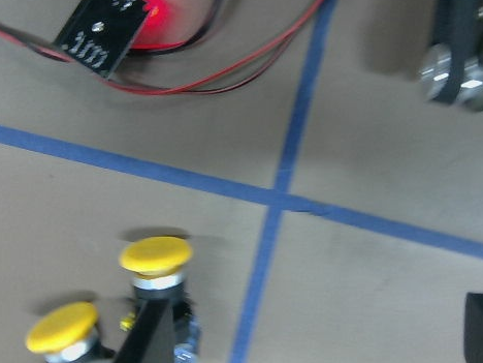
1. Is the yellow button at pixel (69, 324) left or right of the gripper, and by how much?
12.9 centimetres left
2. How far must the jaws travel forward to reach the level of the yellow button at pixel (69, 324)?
about 9.8 centimetres
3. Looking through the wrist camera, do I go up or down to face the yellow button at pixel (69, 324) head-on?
down
